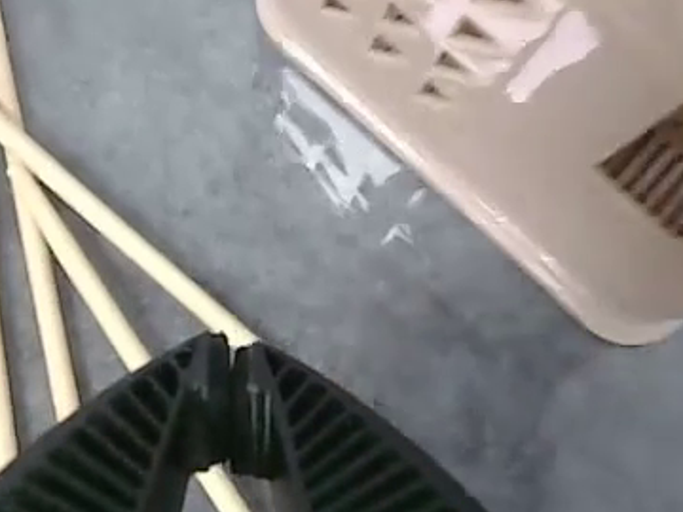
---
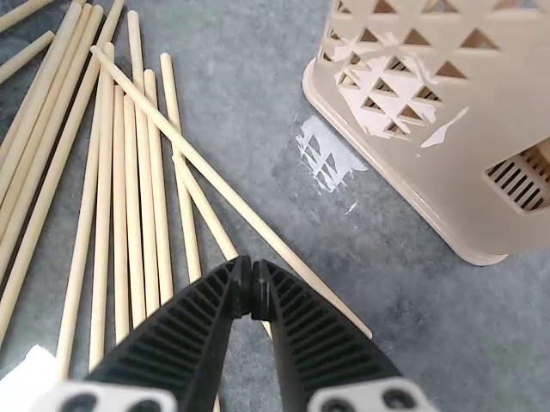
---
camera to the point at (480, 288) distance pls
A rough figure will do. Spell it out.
Twenty centimetres.
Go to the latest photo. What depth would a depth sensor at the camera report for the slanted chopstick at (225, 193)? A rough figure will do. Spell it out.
Nineteen centimetres.
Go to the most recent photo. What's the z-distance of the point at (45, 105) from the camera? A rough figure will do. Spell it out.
Nineteen centimetres.
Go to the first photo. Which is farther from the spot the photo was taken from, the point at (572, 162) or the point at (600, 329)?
The point at (600, 329).
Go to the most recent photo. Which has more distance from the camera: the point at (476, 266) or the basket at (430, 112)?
The point at (476, 266).
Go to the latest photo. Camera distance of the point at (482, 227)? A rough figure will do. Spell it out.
Seventeen centimetres.
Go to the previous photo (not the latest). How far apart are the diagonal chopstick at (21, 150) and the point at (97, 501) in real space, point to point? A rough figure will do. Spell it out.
Fourteen centimetres.
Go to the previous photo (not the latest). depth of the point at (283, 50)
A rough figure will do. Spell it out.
Twenty-three centimetres.
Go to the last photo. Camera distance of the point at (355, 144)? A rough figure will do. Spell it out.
Twenty centimetres.
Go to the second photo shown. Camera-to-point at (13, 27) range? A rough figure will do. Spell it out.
Twenty centimetres.
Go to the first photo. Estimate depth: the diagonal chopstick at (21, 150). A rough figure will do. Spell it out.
Twenty-one centimetres.
